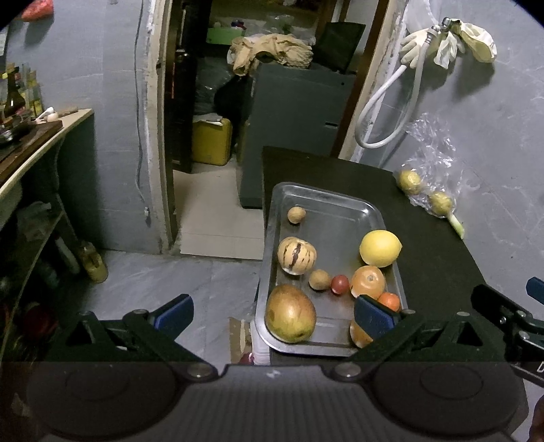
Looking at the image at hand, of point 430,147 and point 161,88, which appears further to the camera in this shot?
point 161,88

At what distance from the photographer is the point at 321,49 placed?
48.40 inches

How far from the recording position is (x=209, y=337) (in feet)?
3.142

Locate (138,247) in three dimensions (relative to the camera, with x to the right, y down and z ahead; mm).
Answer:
(-684, 59, 1143)

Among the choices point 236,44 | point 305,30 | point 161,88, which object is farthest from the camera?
point 305,30

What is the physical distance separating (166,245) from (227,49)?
1.434 metres

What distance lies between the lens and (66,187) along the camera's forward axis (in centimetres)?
81.6

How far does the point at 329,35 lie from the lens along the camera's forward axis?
113.4cm

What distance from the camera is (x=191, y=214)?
4.658 feet

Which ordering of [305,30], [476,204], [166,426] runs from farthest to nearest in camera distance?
[305,30]
[476,204]
[166,426]

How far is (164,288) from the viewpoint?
3.508 feet

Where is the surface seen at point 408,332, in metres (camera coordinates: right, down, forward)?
(0.048, 0.035, 0.076)

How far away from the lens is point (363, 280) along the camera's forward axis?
302mm

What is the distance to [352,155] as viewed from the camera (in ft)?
2.930

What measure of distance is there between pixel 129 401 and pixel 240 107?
172.8cm

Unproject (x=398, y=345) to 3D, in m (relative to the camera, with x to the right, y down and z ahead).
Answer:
(0.040, 0.035, 0.069)

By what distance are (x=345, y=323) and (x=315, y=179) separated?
312mm

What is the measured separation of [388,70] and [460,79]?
0.862 feet

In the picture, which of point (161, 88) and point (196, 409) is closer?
point (196, 409)

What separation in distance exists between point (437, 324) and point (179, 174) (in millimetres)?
1799

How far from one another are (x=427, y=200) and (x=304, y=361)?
495mm

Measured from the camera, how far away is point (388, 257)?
33.6 centimetres

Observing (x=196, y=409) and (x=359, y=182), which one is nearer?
(x=196, y=409)
